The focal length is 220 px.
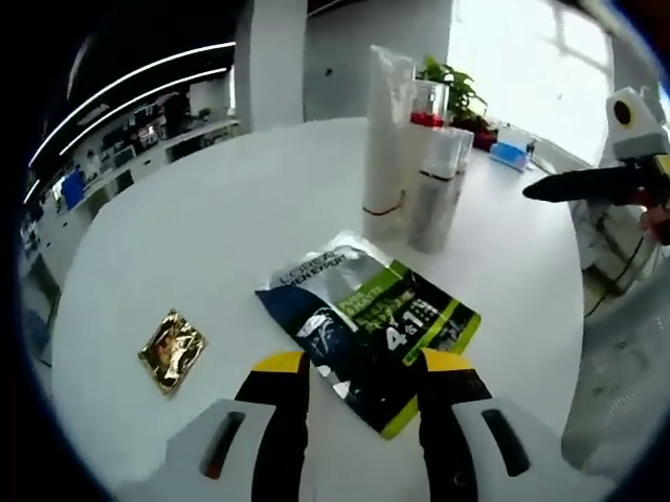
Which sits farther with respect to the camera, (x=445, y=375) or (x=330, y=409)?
(x=330, y=409)

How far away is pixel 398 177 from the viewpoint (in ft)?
0.60

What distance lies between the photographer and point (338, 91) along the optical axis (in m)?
2.31

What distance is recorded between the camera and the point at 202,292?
168mm

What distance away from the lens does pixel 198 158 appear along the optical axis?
560mm

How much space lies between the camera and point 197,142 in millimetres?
2057

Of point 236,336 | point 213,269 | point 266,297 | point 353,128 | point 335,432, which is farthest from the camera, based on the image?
point 353,128

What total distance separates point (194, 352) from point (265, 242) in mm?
137

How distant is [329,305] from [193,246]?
0.19m

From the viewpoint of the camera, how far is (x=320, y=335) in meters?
0.14

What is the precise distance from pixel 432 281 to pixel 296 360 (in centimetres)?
13.9

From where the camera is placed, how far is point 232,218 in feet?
0.86

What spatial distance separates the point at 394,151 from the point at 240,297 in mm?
179

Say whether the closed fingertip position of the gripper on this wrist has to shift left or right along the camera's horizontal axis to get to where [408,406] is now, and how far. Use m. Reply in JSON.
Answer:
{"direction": "right", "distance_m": 0.034}

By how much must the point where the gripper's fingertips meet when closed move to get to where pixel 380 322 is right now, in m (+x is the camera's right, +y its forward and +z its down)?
(0.020, 0.030, -0.004)

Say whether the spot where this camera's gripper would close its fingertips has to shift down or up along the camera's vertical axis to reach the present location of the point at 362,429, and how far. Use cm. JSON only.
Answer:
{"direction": "down", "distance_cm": 5.0}

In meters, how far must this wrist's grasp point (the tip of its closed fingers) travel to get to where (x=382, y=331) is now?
0.03

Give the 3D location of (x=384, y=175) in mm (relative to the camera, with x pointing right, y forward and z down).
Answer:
(24, 180, -71)

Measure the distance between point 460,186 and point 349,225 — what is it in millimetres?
128

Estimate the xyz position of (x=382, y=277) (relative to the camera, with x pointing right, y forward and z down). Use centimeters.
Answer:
(2.2, 18.8, 1.7)

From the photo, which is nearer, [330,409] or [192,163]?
[330,409]

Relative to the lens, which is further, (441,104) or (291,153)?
(291,153)

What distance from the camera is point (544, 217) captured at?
316 millimetres

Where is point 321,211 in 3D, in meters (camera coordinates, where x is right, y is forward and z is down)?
(-0.043, 0.271, -0.058)

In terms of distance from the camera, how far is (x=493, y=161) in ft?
1.93

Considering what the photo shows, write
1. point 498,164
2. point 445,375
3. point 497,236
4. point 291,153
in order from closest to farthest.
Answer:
point 445,375, point 497,236, point 291,153, point 498,164

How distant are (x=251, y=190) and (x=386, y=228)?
0.24 m
